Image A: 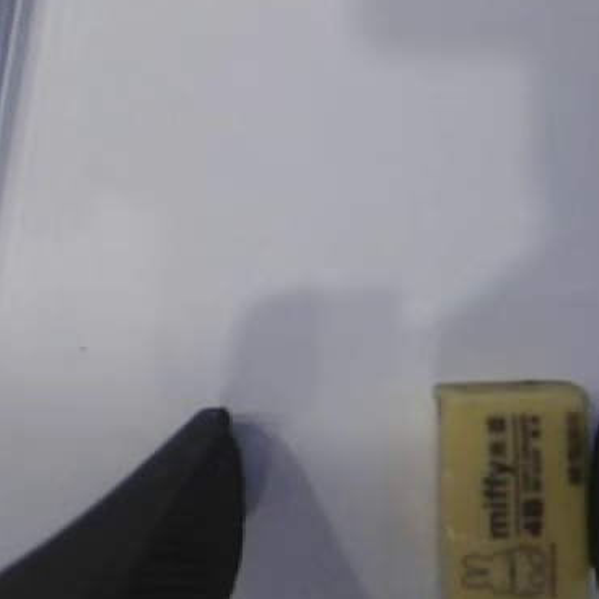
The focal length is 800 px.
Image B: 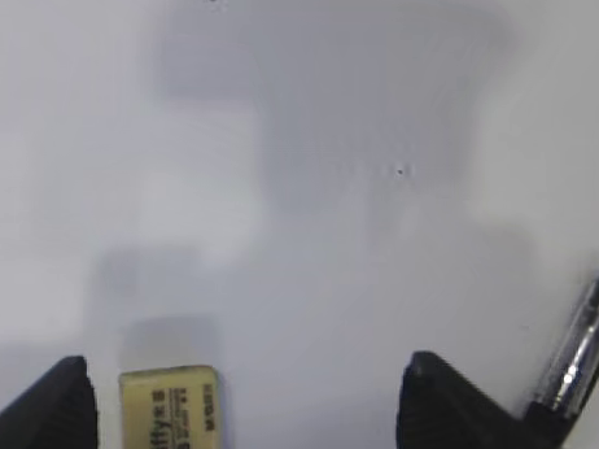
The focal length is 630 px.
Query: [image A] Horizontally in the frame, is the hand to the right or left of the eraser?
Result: left
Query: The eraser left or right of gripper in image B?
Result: left
